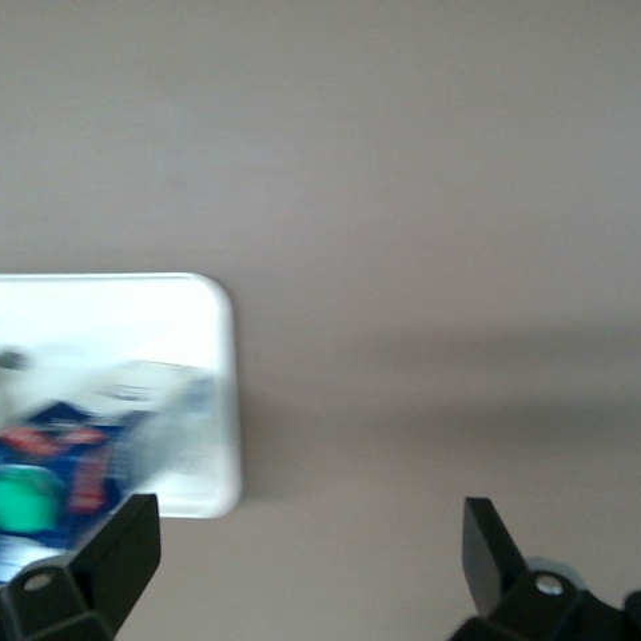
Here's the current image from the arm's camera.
Measured at the fingertips, my distance to the milk @ 47,480 is 17 cm.
